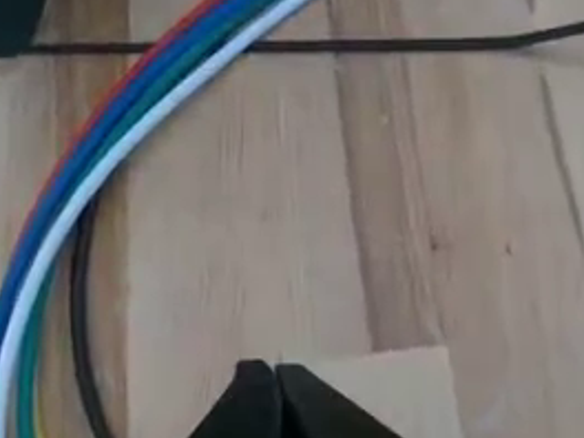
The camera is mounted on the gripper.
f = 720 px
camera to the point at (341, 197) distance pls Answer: 21.3cm
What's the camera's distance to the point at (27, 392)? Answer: 19.6cm
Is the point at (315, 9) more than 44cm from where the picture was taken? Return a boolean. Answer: false
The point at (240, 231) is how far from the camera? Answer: 21.3cm
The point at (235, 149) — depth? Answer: 22.6cm
